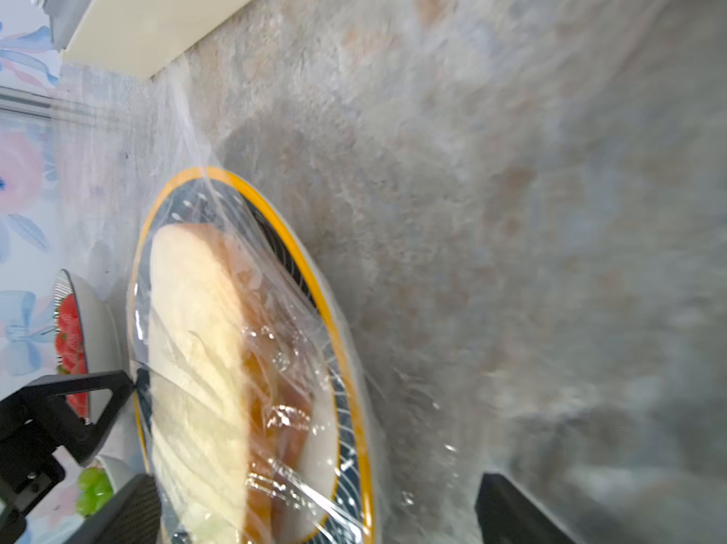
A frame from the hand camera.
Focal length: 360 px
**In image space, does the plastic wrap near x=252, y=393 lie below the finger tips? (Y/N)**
N

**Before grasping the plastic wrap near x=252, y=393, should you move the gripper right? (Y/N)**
N

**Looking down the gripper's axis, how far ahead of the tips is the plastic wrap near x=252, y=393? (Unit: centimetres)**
4.2

